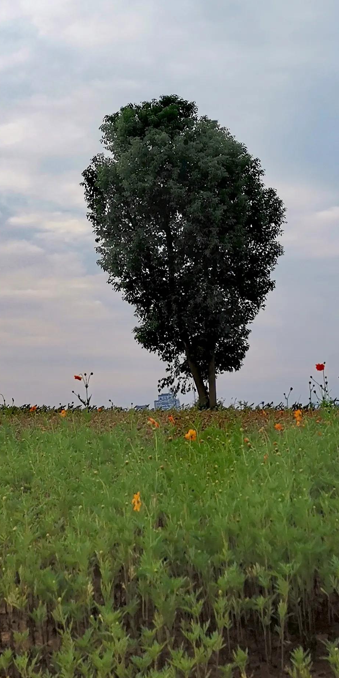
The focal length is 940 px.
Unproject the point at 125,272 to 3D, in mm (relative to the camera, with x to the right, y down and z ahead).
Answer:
(-1368, -2051, 29170)

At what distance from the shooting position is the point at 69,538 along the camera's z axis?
6038mm

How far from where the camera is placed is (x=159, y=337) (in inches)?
1191

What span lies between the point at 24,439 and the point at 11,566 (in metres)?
5.14

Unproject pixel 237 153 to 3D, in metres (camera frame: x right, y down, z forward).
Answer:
(2.16, -5.82, 29.40)

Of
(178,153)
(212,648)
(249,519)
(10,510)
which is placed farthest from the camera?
(178,153)

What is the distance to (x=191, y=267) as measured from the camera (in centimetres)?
2915

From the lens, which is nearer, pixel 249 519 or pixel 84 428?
pixel 249 519

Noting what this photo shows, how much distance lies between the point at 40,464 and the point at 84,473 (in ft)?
2.09

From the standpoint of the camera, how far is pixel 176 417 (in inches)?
611

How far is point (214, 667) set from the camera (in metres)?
5.21

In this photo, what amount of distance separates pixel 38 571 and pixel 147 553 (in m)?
0.72

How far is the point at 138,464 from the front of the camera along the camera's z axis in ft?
28.0

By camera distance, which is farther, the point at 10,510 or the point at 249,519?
the point at 10,510

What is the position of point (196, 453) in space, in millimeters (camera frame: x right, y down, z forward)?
(269, 1144, 10008)

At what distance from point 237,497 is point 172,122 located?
2462 centimetres

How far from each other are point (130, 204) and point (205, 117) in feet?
12.8

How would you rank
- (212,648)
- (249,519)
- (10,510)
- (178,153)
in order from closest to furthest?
(212,648) → (249,519) → (10,510) → (178,153)

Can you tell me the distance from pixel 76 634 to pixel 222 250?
23.5 meters

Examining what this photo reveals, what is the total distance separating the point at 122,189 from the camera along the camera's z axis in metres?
29.3

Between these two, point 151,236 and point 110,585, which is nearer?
point 110,585

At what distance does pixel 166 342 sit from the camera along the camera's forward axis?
30437 millimetres

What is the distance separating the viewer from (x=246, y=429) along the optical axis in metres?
12.8
